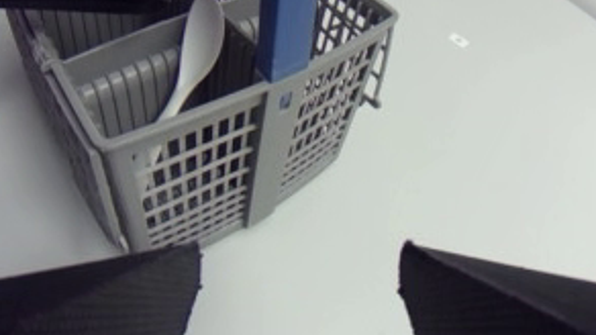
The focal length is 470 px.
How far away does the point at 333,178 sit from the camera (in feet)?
0.970

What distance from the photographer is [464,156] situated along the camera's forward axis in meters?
0.325

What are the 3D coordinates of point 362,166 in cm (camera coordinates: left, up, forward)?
(-4.2, 0.0, 30.5)

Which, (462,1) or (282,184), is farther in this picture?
(462,1)

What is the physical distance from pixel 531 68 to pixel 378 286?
0.291 m

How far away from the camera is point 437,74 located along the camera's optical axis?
1.228 feet

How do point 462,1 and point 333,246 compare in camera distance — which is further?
point 462,1

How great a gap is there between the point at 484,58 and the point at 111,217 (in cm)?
35.9

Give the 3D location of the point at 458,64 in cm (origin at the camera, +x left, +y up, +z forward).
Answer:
(-14.3, 9.0, 38.9)

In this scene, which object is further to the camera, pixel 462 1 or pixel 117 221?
pixel 462 1

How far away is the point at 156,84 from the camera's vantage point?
0.211 meters

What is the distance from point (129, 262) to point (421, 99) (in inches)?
12.08

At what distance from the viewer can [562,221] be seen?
30.2 cm

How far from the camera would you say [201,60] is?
203mm

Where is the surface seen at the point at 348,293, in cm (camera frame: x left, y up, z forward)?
(-2.7, -7.0, 25.0)

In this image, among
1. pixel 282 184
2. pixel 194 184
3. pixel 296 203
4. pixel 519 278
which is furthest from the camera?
pixel 296 203

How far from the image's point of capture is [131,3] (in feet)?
0.490

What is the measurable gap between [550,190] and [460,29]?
0.625ft

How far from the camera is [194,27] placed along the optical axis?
0.200 meters

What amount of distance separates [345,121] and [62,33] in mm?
182

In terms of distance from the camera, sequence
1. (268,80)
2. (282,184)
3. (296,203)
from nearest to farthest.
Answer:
(268,80), (282,184), (296,203)

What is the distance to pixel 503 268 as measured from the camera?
80 mm

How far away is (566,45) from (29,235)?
0.537 metres
